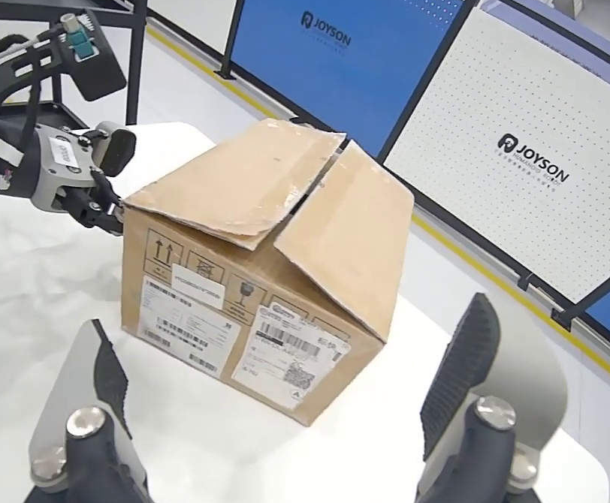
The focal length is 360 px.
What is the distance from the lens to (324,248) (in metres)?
0.314

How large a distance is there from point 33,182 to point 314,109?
251.0 centimetres

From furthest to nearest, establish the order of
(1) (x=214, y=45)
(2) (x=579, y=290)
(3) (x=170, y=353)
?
1. (1) (x=214, y=45)
2. (2) (x=579, y=290)
3. (3) (x=170, y=353)

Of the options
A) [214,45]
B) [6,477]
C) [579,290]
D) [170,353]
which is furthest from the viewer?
[214,45]

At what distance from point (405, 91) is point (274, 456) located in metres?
2.315

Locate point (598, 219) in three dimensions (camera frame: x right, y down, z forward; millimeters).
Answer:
(1546, -162, 1899)

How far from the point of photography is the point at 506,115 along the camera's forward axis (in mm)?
2018

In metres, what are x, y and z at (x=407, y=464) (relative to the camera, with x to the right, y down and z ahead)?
(0.112, 0.240, 0.384)

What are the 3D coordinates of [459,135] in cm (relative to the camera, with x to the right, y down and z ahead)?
(89.8, -66.4, 218.5)

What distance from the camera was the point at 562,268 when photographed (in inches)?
81.23

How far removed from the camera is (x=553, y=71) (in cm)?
184.6

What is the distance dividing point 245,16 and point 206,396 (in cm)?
286.2

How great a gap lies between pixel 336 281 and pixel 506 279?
216.1 centimetres

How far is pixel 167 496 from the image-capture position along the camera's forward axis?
28.2cm

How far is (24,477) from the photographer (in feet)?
0.836

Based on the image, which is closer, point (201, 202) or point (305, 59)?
point (201, 202)

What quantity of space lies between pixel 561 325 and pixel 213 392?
2.248 m

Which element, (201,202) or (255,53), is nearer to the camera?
(201,202)

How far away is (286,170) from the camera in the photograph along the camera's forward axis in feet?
1.269

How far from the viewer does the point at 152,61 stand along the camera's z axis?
2.414m

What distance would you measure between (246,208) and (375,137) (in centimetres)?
230.5

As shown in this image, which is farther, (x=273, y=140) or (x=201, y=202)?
(x=273, y=140)

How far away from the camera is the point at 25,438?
27.3 centimetres
